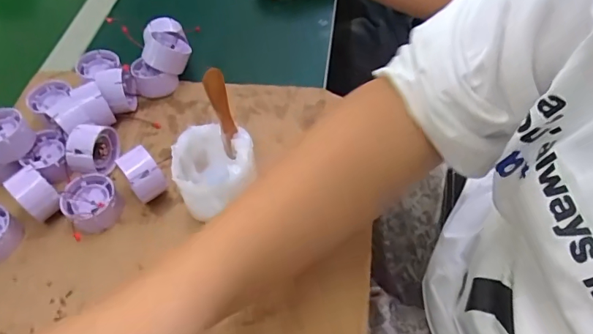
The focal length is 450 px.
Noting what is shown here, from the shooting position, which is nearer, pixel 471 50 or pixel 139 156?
pixel 471 50

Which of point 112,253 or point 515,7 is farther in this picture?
point 112,253

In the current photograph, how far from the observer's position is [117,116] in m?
0.462

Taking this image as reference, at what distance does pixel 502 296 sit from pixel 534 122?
17.2 centimetres

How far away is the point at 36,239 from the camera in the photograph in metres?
0.395

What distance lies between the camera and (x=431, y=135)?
1.078ft

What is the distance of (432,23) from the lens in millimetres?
317

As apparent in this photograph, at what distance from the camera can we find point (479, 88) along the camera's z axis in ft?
0.961

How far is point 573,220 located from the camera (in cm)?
26.3

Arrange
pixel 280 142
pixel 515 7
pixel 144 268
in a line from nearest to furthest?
pixel 515 7 → pixel 144 268 → pixel 280 142

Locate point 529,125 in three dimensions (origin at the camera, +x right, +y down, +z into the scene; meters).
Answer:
(0.140, -0.025, 0.278)

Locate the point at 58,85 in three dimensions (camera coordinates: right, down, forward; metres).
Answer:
(-0.252, -0.086, 0.471)

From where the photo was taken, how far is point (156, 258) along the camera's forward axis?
1.254ft

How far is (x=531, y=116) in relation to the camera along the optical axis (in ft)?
0.904

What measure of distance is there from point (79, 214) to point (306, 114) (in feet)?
0.761

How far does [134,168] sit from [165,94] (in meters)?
0.134

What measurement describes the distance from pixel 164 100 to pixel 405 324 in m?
0.359

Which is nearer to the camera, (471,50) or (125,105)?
(471,50)

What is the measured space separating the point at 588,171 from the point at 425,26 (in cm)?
14.0

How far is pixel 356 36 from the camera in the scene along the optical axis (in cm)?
81.5

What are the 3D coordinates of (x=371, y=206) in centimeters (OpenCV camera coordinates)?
(5.4, 2.8, 33.0)

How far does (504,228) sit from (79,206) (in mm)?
382

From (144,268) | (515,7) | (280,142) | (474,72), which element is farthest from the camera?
(280,142)
